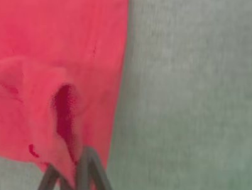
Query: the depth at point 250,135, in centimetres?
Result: 13.8
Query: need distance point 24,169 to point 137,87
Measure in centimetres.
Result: 6.8
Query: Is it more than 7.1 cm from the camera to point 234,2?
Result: Yep
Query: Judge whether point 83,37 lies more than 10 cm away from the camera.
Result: Yep
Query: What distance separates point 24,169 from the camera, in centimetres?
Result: 14.6
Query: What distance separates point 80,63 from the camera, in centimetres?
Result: 14.4
